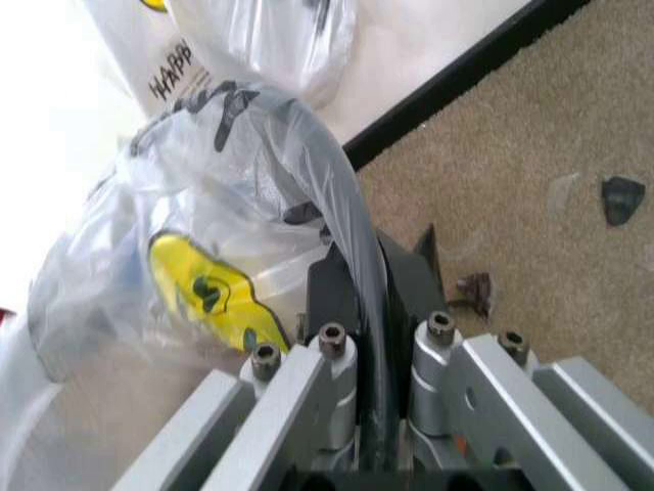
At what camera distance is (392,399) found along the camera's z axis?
9.6cm

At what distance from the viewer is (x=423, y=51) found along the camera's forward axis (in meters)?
0.454

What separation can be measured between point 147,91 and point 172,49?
0.165ft

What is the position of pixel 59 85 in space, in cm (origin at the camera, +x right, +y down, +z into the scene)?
(-33.7, -15.6, 42.0)

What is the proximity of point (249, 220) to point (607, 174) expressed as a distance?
16.60 inches

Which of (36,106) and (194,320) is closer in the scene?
(194,320)

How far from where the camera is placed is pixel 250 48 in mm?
333

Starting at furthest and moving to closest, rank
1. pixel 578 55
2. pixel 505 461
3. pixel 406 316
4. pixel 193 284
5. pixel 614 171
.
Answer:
pixel 578 55 > pixel 614 171 > pixel 193 284 > pixel 406 316 > pixel 505 461

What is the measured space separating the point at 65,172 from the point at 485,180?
0.623 metres

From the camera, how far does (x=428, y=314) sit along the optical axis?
9.1 cm

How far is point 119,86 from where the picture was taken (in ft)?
1.287

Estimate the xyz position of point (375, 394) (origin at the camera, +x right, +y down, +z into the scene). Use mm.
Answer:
(15, 31, 95)

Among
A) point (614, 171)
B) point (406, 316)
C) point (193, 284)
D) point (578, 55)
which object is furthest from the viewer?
point (578, 55)

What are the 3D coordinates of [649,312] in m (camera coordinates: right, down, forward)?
(0.315, 0.046, 0.318)

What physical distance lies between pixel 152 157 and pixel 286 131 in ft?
0.247

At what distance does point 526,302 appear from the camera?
1.249 feet

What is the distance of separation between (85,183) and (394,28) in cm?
50.4

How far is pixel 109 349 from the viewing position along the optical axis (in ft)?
0.579

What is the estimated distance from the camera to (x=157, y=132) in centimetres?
15.3

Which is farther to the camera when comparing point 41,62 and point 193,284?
point 41,62

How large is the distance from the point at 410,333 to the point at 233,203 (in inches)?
3.46

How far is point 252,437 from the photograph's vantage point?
60 millimetres

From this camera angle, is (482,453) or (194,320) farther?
(194,320)
